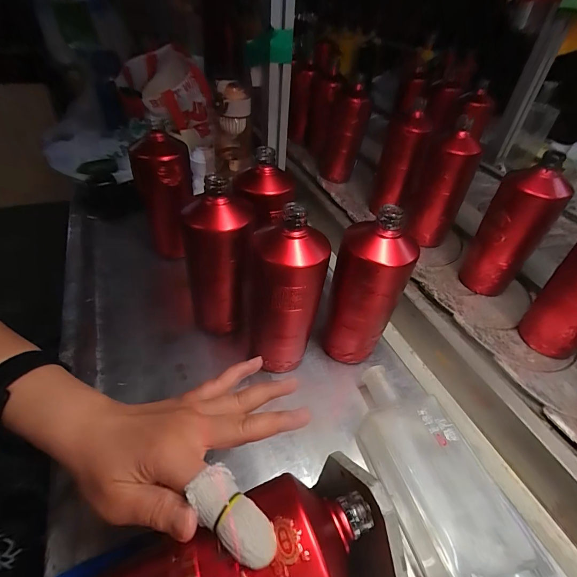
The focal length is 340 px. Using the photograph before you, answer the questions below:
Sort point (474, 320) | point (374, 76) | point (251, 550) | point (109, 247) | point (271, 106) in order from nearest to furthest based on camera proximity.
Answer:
point (251, 550) → point (474, 320) → point (109, 247) → point (271, 106) → point (374, 76)

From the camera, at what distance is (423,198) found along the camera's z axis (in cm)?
61.0

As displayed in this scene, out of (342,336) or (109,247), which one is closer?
(342,336)

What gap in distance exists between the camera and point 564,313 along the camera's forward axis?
42.8 cm

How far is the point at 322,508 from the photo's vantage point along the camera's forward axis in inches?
8.94

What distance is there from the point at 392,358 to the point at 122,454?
0.361m

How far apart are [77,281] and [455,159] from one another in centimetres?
63.4

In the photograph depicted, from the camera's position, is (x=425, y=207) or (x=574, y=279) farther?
(x=425, y=207)

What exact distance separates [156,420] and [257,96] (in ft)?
2.434

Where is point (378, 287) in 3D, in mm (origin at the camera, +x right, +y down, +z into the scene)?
(95, -1, 359)

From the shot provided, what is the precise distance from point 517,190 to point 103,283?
622 millimetres

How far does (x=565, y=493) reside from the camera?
350mm

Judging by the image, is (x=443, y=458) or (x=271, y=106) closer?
(x=443, y=458)

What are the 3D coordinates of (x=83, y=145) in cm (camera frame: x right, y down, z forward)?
(-51.3, -35.9, 84.9)

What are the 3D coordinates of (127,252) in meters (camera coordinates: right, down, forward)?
(-0.282, -0.063, 0.594)

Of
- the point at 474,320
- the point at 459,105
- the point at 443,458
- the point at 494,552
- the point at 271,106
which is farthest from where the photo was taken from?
the point at 459,105

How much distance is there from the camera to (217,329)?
0.460 m

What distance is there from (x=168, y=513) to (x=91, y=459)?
6.9 centimetres

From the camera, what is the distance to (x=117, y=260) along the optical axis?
578 mm

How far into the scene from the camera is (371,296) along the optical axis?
371 mm

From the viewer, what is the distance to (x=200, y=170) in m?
0.731

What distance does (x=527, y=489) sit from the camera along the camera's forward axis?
38.9 cm

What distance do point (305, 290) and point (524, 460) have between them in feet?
1.040
